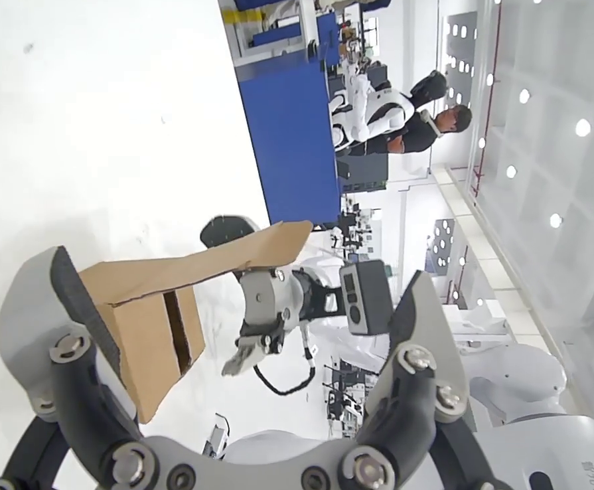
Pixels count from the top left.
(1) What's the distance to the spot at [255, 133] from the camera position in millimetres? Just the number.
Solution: 1189
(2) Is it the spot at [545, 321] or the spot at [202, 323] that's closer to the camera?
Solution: spot at [202, 323]
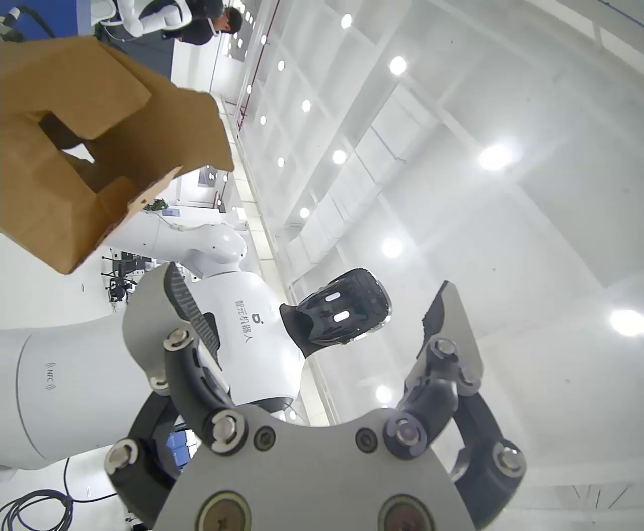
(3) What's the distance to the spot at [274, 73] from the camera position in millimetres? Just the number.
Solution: 6004
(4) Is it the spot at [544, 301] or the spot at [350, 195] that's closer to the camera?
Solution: spot at [544, 301]
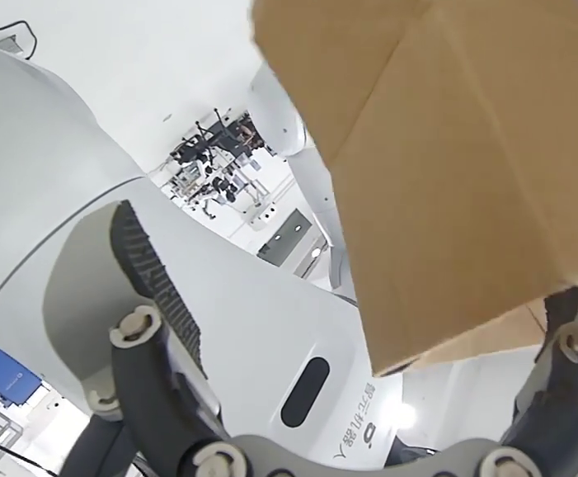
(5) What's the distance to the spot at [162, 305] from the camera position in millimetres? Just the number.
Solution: 93
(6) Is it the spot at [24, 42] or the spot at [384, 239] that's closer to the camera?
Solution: spot at [384, 239]
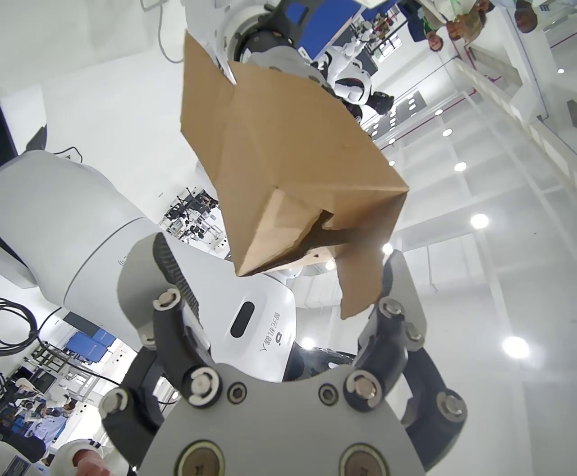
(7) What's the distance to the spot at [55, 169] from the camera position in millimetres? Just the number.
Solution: 328
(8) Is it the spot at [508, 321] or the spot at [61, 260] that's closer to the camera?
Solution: spot at [61, 260]
